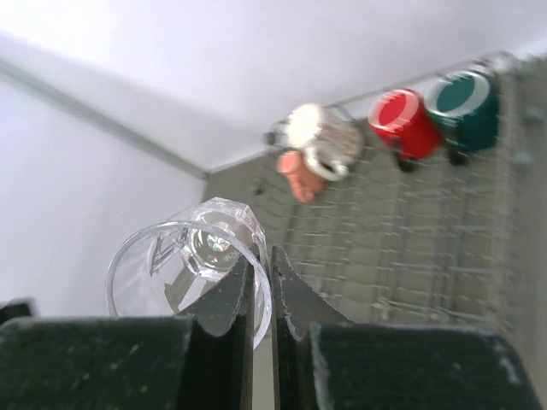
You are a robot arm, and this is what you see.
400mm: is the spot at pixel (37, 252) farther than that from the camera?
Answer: yep
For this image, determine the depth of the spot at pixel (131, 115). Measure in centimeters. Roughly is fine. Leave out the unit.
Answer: 88
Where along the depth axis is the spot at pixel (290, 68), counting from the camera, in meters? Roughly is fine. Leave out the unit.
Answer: 0.63
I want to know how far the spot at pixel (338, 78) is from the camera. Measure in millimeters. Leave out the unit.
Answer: 627
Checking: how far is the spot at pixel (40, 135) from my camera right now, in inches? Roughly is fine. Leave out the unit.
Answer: 32
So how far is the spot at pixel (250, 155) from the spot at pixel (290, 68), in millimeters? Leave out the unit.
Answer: 344
